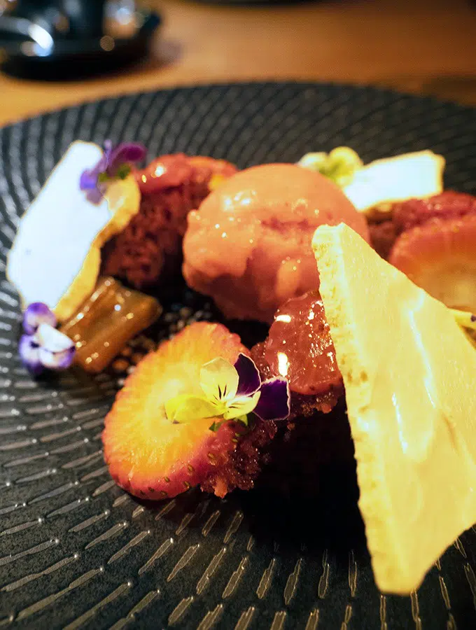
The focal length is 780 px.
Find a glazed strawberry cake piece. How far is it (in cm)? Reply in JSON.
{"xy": [309, 399], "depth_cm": 13.0}
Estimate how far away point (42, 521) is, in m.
0.14
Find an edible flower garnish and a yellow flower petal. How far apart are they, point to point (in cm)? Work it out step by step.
Edible flower garnish: pixel (231, 395), depth ≈ 13.1 cm
Yellow flower petal: pixel (190, 409), depth ≈ 13.3 cm
Gap in the image plane ≈ 0.7 cm
Depth gap = 13.3 - 13.1 = 0.2 cm
Straight-line distance = sqrt(gap in the image plane^2 + depth gap^2) = sqrt(0.7^2 + 0.2^2) = 0.7 cm
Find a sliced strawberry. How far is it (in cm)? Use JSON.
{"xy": [148, 424], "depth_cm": 14.6}
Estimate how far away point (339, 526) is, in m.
0.14
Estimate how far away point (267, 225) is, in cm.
16.8
